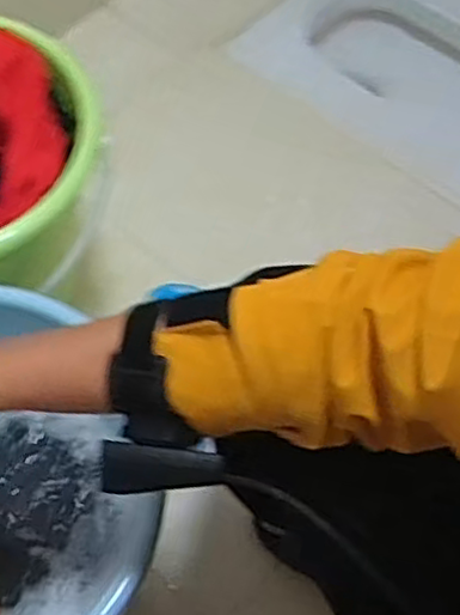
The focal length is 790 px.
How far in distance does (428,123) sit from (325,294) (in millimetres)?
874

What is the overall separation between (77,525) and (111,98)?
0.640m

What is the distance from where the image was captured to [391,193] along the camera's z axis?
1.133m

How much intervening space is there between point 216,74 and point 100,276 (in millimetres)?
345

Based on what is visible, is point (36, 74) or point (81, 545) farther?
point (36, 74)

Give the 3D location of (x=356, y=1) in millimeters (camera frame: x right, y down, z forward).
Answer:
(198, -484, 1303)

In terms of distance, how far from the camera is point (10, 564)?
2.166 feet

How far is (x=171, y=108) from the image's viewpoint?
113.5 cm

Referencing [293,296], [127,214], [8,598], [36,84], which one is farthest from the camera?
[127,214]

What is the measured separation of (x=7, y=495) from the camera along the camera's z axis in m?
0.693

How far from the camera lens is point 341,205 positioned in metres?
1.137

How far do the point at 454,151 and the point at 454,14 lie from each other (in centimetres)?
23.2

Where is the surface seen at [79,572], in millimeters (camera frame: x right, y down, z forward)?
(-130, 229, 667)

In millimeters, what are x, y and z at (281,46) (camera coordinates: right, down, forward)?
(74, -391, 1218)

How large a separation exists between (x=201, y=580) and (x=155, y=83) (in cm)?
68.9

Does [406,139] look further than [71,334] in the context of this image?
Yes

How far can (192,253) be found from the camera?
1114 millimetres

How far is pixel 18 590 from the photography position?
65.0 centimetres

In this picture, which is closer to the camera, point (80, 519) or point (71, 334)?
point (71, 334)

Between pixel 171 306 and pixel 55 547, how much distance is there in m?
0.340

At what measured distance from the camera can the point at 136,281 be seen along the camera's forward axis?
42.78 inches

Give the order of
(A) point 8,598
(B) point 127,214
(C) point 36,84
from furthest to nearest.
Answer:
1. (B) point 127,214
2. (C) point 36,84
3. (A) point 8,598

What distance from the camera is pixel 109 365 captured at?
1.389ft
